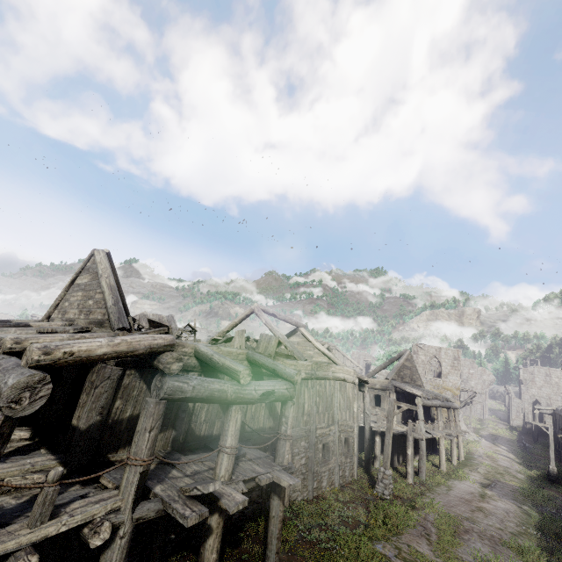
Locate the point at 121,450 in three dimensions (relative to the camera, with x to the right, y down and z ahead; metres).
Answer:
(-4.00, 4.24, 7.05)

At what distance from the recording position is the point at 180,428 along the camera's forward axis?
817 centimetres

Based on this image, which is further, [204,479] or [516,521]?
[516,521]

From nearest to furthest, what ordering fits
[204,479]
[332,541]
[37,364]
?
[37,364], [204,479], [332,541]

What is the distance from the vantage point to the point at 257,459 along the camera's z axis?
8336mm

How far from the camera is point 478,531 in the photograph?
41.1 feet

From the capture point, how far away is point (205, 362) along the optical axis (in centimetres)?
850

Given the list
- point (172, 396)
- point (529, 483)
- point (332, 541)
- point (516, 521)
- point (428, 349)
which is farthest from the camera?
point (428, 349)

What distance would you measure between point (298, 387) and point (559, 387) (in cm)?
6053

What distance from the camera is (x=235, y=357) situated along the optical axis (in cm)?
1021

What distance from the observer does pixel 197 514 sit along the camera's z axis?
5.14 m

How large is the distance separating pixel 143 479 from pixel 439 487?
64.4 feet

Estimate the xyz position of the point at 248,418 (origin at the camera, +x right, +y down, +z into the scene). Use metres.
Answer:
(-1.19, 5.08, 10.39)

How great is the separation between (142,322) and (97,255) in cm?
310

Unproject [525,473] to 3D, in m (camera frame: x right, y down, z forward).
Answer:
(22.75, 17.93, 26.14)

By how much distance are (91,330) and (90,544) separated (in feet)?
18.6

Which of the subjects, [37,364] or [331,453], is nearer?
[37,364]

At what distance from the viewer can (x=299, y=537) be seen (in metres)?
9.62

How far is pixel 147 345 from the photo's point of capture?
5.89 m

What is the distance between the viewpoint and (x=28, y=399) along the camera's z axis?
406cm

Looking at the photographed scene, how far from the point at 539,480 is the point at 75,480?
35.9 meters

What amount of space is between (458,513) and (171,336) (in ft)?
56.2

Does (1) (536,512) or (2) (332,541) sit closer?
(2) (332,541)
